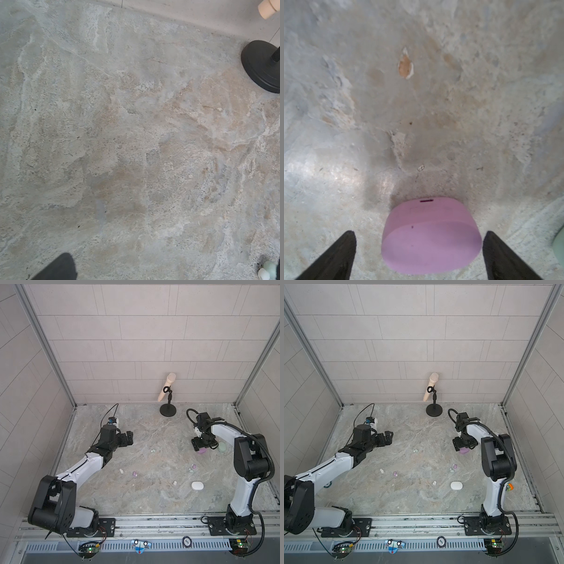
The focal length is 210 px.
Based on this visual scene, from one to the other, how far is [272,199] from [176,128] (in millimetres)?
164

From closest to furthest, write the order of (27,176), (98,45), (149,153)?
(27,176), (149,153), (98,45)

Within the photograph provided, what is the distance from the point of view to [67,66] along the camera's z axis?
0.30m

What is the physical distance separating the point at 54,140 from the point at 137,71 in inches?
5.79

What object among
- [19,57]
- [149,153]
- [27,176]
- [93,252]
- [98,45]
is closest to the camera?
[93,252]

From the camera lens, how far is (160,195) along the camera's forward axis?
0.24 metres

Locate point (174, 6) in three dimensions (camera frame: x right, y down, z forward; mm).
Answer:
(68, -238, 398)

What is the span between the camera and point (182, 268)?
21.5 cm

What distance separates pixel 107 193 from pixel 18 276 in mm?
95

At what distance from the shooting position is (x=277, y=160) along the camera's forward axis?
0.30 metres

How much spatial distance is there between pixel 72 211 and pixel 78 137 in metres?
0.08

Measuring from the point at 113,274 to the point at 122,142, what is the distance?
5.16 inches

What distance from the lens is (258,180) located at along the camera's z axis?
0.902 ft

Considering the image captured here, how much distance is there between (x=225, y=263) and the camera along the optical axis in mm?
223

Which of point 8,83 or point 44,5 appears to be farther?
point 44,5

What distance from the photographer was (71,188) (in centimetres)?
23.4

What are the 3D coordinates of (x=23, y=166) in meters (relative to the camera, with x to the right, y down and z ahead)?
(-0.114, 0.026, 0.237)

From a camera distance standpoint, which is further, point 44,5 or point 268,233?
point 44,5

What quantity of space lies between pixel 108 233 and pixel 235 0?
0.43 metres

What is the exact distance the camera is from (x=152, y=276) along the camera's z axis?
0.685 ft

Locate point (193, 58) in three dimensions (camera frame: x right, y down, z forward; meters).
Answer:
(0.095, -0.131, 0.355)

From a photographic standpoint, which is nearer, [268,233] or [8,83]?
[268,233]

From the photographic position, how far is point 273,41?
447 millimetres
